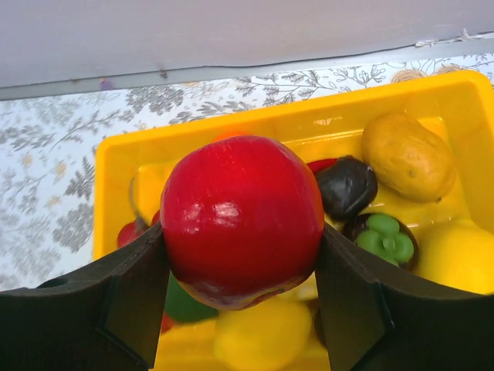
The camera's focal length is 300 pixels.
> How much jaw opening does the gripped red apple require? Measure in m. Roughly is fine. Reply in plain English.
About 0.07 m across.
> depth from camera for the gripped red apple
Measure in m. Roughly is fine. Reply in plain English.
0.11 m or so.
